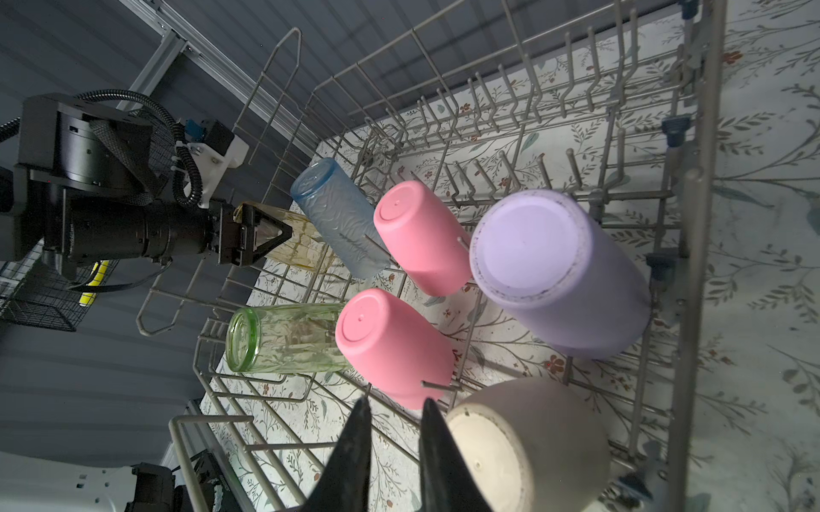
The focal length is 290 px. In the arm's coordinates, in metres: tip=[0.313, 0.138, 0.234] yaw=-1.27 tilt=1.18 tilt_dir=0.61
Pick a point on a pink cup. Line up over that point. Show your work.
Pink cup: at (388, 342)
Going straight down, the gripper lands at: (479, 428)
Gap right in the picture ≈ -0.071 m
Gap up in the picture ≈ 0.059 m
Picture right, in the arm's axes = (cos(yaw), sin(yaw)) = (cos(-1.27), sin(-1.27)) = (0.296, -0.955)
Picture up, in the arm's axes = (-sin(yaw), cos(yaw)) = (0.955, 0.296)
Move = gap right × picture right + gap up × picture up = -0.071 × (0.296, -0.955) + 0.059 × (0.955, 0.296) = (0.035, 0.085) m
New position = tip + move = (0.313, 0.138) + (0.035, 0.085) = (0.348, 0.223) m
Distance to move = √(0.035² + 0.085²) = 0.092 m
Lined up before the move (within 0.02 m)? 0.092 ≥ 0.02, so no
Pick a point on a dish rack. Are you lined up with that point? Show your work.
Dish rack: at (613, 91)
Going straight down, the gripper lands at: (479, 428)
Gap right in the picture ≈ 0.165 m
Gap up in the picture ≈ 0.308 m
Picture right, in the arm's axes = (cos(yaw), sin(yaw)) = (cos(-1.27), sin(-1.27)) = (0.296, -0.955)
Picture up, in the arm's axes = (-sin(yaw), cos(yaw)) = (0.955, 0.296)
Move = gap right × picture right + gap up × picture up = 0.165 × (0.296, -0.955) + 0.308 × (0.955, 0.296) = (0.343, -0.066) m
New position = tip + move = (0.313, 0.138) + (0.343, -0.066) = (0.656, 0.072) m
Distance to move = √(0.343² + (-0.066)²) = 0.349 m
Lined up (within 0.02 m)? 0.349 ≥ 0.02, so no
